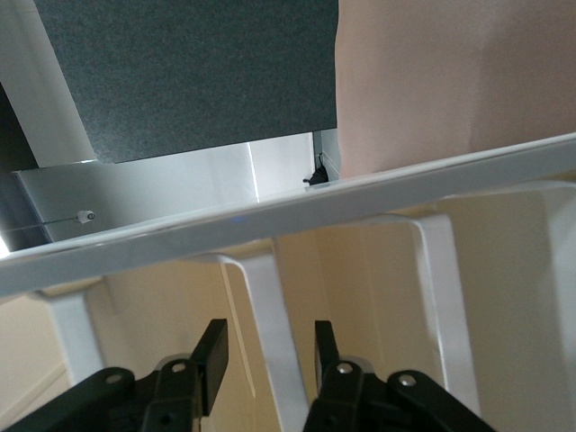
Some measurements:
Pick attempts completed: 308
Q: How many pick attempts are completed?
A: 308 pick attempts are completed.
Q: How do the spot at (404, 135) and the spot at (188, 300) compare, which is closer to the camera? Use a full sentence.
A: Looking at the spot at (404, 135) and the spot at (188, 300), the camera sits closer to the spot at (188, 300).
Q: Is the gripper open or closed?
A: The gripper is open.
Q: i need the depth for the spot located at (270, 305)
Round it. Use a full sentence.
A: The distance from the camera to the spot located at (270, 305) is 12 centimetres.
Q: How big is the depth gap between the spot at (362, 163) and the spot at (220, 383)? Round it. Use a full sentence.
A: The range offset of the spot at (362, 163) beyond the spot at (220, 383) is 33 centimetres.
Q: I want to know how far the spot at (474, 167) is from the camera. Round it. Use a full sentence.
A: The picture puts the spot at (474, 167) at a depth of 12 centimetres.
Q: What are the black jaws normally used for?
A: They are used for gripping and holding objects.
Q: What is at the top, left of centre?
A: It is a flat, dark grey panel with a speckled surface.
